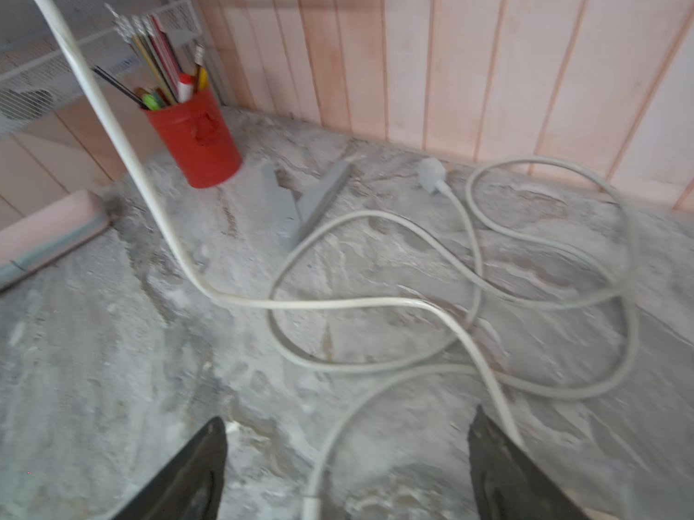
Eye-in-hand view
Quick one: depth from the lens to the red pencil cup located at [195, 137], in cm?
41.8 cm

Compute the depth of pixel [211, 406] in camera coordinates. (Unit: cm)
26.8 cm

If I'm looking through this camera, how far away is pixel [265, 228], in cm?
39.6 cm

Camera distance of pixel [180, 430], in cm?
26.0 cm

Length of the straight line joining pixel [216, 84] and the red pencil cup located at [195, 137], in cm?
33.1 cm

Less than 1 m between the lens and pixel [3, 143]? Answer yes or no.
yes

